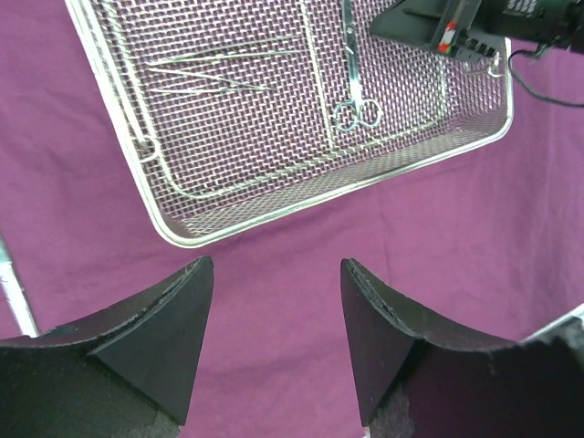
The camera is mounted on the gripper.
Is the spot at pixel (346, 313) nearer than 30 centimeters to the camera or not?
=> yep
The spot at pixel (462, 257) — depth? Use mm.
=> 450 millimeters
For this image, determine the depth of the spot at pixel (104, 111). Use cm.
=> 26.5 centimeters
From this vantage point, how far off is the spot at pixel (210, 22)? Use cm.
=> 28.5 centimeters
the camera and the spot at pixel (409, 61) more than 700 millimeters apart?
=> nope
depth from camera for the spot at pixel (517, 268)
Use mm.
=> 501 millimeters
